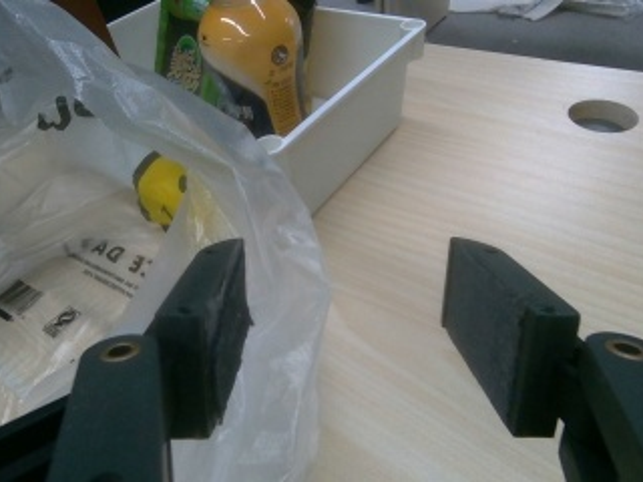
farthest of the spot at pixel (567, 416) and the spot at pixel (465, 121): the spot at pixel (465, 121)
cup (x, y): not found
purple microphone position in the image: no purple microphone in this image
the spot at pixel (356, 410) z distance from camera: 22.1 cm
orange drink bottle position in the image: (258, 61)
